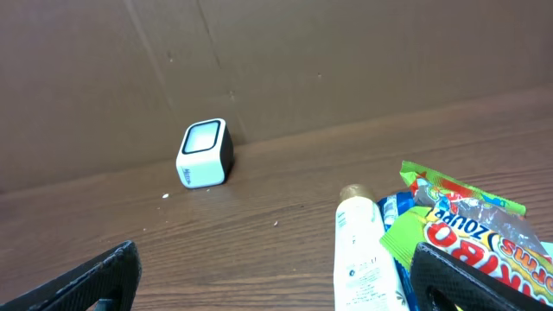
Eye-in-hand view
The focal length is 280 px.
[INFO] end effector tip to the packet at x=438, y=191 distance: 23.7 centimeters
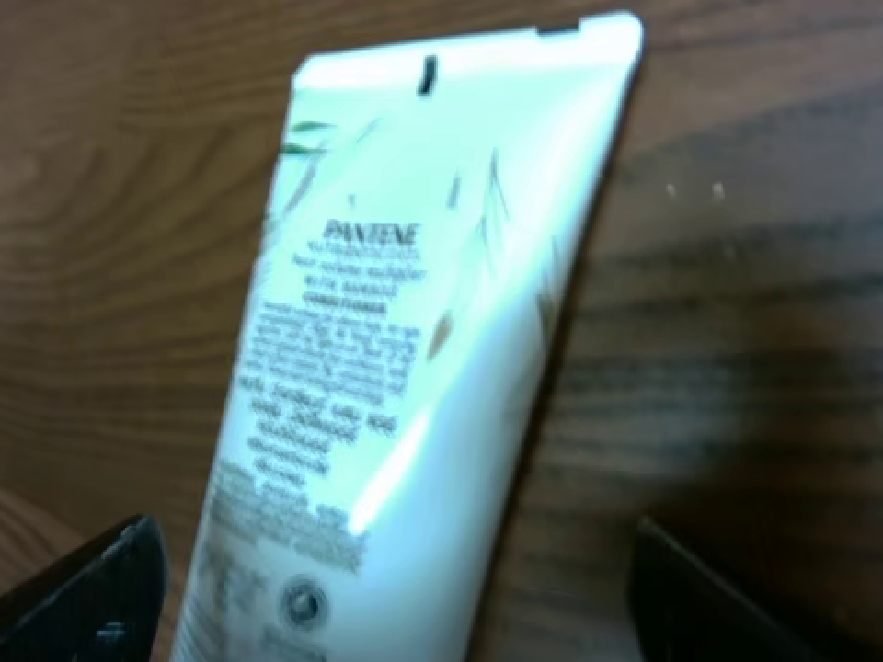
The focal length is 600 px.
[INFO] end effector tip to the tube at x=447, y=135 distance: 7.2 centimeters
